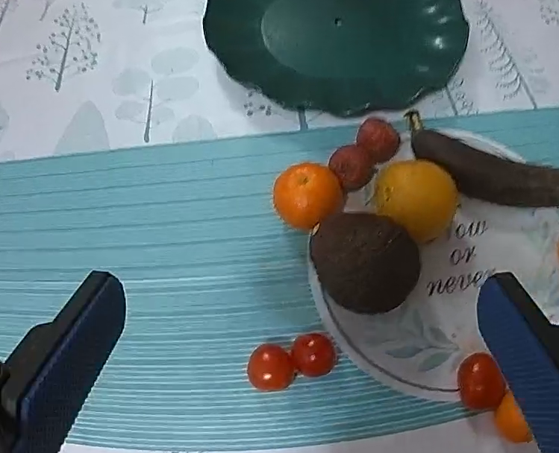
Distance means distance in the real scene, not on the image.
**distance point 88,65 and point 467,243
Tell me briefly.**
The distance from point 88,65 to point 467,243 is 370 mm.

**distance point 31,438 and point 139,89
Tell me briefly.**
The distance from point 31,438 to point 139,89 is 357 mm.

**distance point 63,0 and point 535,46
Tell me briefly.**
The distance from point 63,0 to point 535,46 is 522 mm.

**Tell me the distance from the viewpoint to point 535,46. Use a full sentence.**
Seen from the camera, point 535,46 lies at a depth of 377 mm.

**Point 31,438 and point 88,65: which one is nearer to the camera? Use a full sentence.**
Between point 31,438 and point 88,65, the one closer to the camera is point 31,438.

